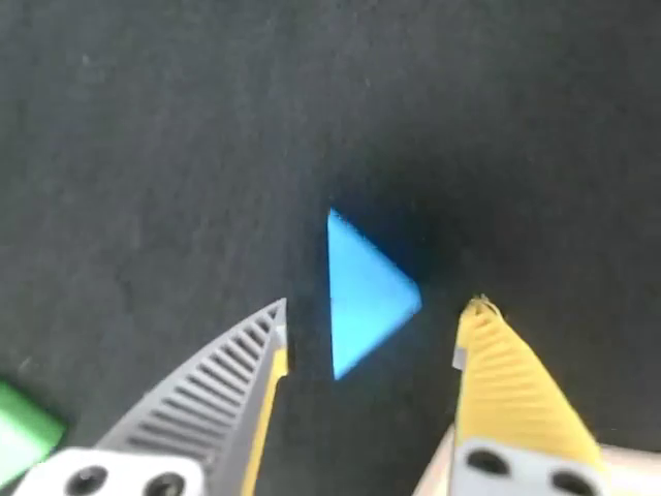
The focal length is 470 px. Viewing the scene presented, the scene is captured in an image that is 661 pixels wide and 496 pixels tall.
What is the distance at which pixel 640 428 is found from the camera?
0.152 metres

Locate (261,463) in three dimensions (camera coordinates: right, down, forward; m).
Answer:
(-0.019, 0.074, 0.158)

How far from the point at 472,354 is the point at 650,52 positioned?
0.079 m

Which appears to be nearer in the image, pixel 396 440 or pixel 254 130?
pixel 254 130

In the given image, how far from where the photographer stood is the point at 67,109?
0.352 feet

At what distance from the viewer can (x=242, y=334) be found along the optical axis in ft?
0.345

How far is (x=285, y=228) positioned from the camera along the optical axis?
0.414ft

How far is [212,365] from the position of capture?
0.314 feet

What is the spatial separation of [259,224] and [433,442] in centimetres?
9.3

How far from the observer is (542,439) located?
78 millimetres

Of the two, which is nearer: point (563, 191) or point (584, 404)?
point (563, 191)

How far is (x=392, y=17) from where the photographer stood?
10.6 cm

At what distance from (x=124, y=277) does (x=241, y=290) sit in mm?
31

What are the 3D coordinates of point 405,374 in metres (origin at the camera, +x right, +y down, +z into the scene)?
(0.026, 0.040, 0.142)

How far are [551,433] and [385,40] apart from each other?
0.285ft

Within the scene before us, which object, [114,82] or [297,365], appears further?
[297,365]

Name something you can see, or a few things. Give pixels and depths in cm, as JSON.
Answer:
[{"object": "small blue triangle", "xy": [364, 295], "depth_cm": 12.2}]

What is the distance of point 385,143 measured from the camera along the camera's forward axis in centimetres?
11.8
